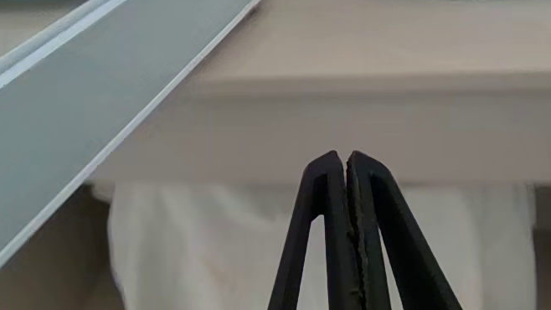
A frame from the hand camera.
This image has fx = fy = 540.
**Question:** Camera-to-pixel 459,2 range?
**Answer:** Relative to the camera, pixel 459,2 sits at a depth of 44.9 centimetres.

**Question:** Say how far pixel 504,69 is from pixel 359,86.
**Answer:** Pixel 504,69 and pixel 359,86 sit about 9.6 centimetres from each other.

**Question:** the depth at pixel 411,64?
**Answer:** Pixel 411,64 has a depth from the camera of 37.6 centimetres.

